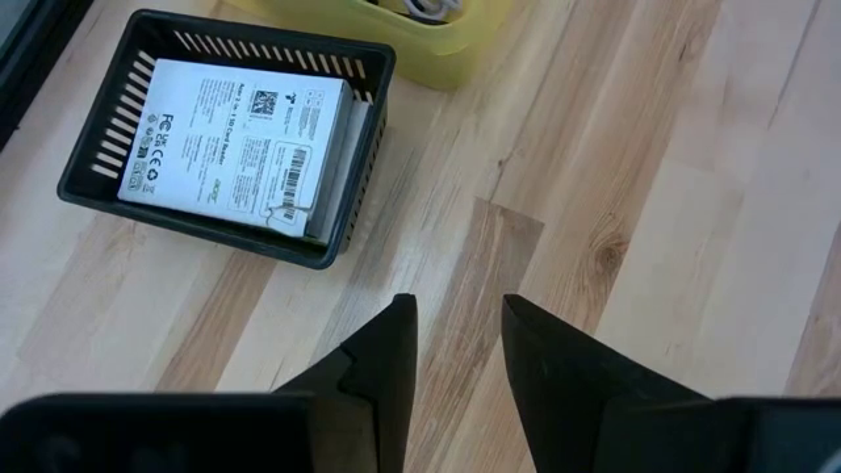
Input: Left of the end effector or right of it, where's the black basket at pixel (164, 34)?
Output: Left.
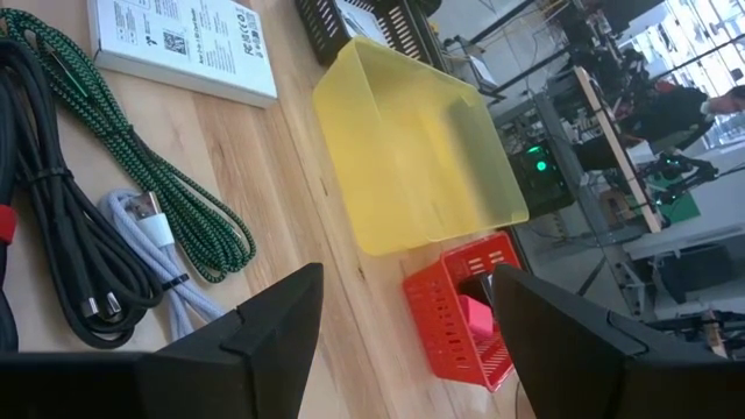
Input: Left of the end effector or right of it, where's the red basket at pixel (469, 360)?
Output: Right.
